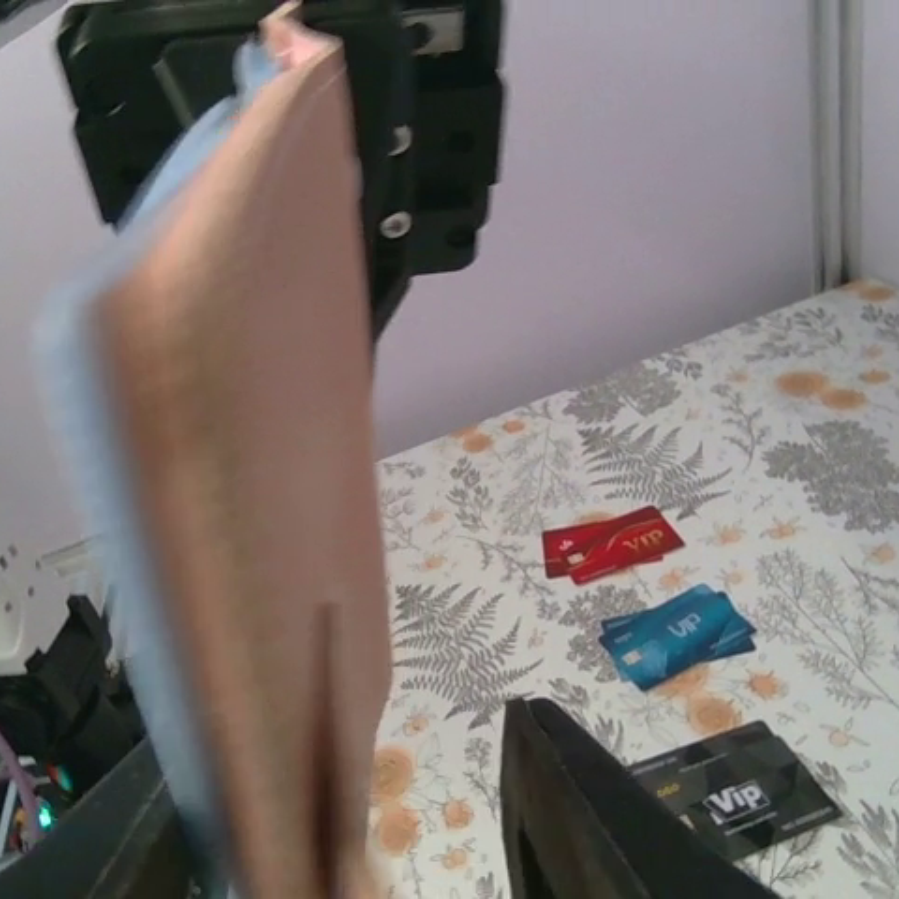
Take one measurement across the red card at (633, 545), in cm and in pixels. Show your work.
True size ~ 8.0 cm
Edges: (573, 566), (675, 532)
Size in pixels = sqrt((675 - 573)**2 + (566 - 532)**2) = 108 px
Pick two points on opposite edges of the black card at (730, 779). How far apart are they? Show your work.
True size ~ 6.3 cm
Edges: (713, 736), (758, 849)
Size in pixels = sqrt((758 - 713)**2 + (849 - 736)**2) = 122 px
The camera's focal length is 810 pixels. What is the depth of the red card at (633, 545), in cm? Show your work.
Depth = focal length * true size / size in pixels = 810 * 8.0 / 108 = 60.0 cm
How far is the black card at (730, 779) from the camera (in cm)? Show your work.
Depth = focal length * true size / size in pixels = 810 * 6.3 / 122 = 41.8 cm
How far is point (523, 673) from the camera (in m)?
0.544
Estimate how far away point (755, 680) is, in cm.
48.4
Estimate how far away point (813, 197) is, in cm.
78.3
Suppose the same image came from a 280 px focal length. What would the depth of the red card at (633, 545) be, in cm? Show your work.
Depth = focal length * true size / size in pixels = 280 * 8.0 / 108 = 20.7 cm
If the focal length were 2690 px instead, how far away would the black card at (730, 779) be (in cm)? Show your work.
Depth = focal length * true size / size in pixels = 2690 * 6.3 / 122 = 138.9 cm
